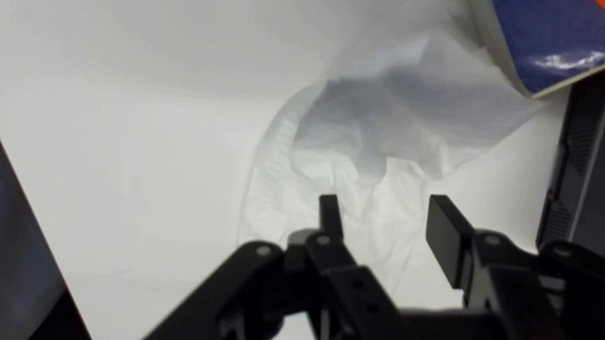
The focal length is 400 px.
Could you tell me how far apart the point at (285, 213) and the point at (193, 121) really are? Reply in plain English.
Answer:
A string stretched from the point at (285, 213) to the point at (193, 121) would measure 3.0 inches.
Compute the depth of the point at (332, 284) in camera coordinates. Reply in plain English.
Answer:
The point at (332, 284) appears at a camera distance of 3.8 inches.
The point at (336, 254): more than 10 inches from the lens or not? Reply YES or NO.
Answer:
NO.
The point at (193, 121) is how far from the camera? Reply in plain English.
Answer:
Seen from the camera, the point at (193, 121) lies at a depth of 9.4 inches.
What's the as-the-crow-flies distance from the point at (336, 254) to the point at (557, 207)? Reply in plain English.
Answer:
The real-world distance between the point at (336, 254) and the point at (557, 207) is approximately 6.0 inches.
